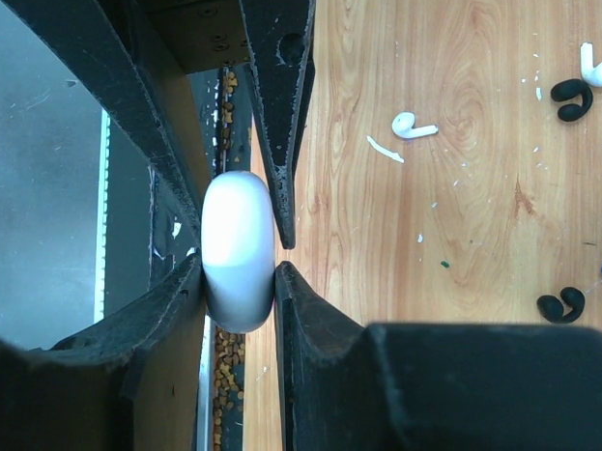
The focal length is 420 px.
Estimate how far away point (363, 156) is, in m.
0.322
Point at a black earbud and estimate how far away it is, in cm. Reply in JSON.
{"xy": [572, 88], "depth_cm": 26.5}
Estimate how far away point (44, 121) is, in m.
0.442
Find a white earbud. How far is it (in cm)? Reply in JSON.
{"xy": [600, 74], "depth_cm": 25.9}
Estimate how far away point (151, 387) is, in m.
0.067
